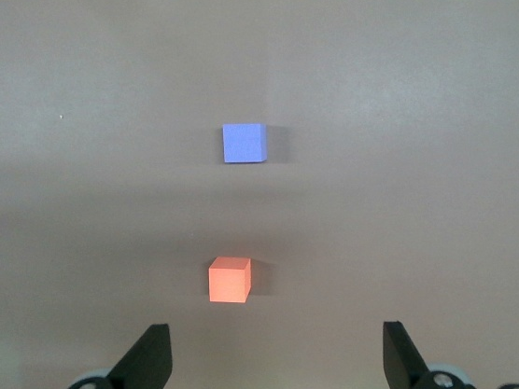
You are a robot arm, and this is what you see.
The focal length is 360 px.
For the fingertips to be even with the blue block near (245,140), the arm must advance 420 mm.
In the plane normal to the approach direction, the tool must move to align with the blue block near (245,140) by 72 mm to the left and 102 mm up.
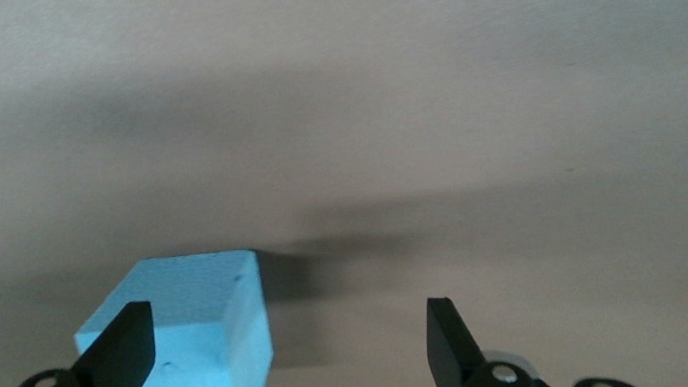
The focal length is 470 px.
In the plane normal to the approach direction, the tool must move to align with the blue block near (207,377) by 32 mm to the left and 29 mm down.
